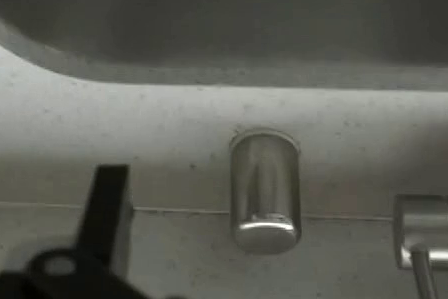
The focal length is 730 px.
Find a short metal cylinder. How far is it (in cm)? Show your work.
Location: (263, 150)
Endpoints: (266, 130), (266, 254)
Apparent span = 254 − 130 = 124 px
Physical span ≈ 7.7 cm
Depth = focal length × physical span / apparent span = 730 × 7.7 / 124 = 45.3 cm
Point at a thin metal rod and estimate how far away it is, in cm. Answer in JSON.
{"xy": [423, 275], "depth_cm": 39.7}
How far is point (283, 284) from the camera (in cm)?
48.7
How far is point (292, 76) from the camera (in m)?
0.444
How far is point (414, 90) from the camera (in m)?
0.429
